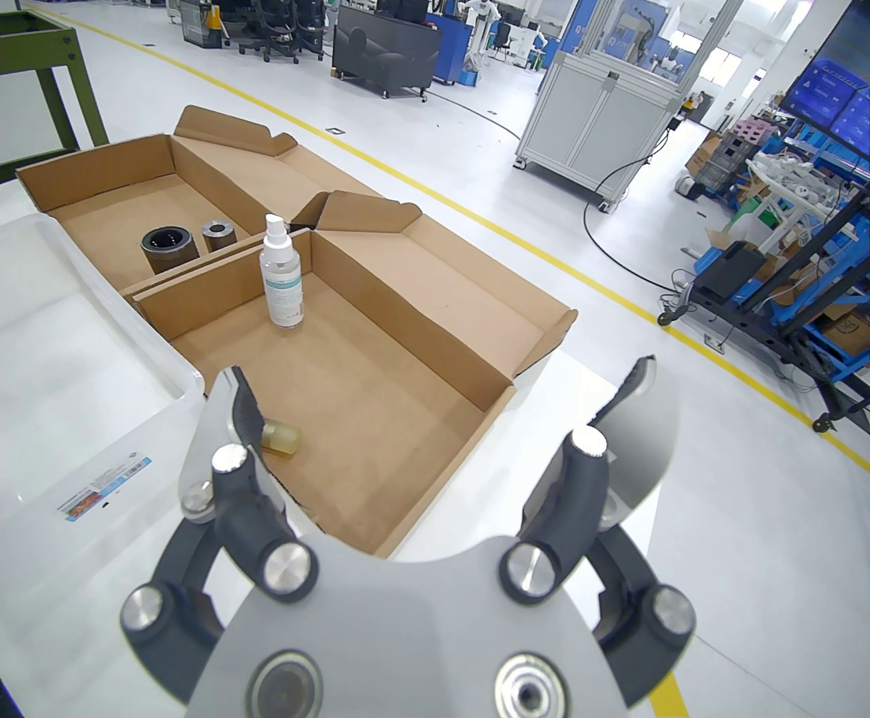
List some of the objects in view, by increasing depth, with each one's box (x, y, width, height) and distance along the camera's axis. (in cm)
- yellow plastic cylinder: [262, 418, 38, 38]; 30.4 cm
- clear spray bottle: [260, 214, 43, 114]; 32.9 cm
- cardboard box: [133, 192, 443, 364]; 41.2 cm
- cardboard box: [18, 106, 359, 190]; 47.1 cm
- black office chair: [239, 0, 60, 64]; 322.3 cm
- black office chair: [290, 0, 36, 61]; 335.7 cm
- blue cabinet: [426, 14, 46, 69]; 376.3 cm
- cardboard box: [685, 131, 36, 46]; 381.0 cm
- black office chair: [493, 20, 19, 42]; 629.4 cm

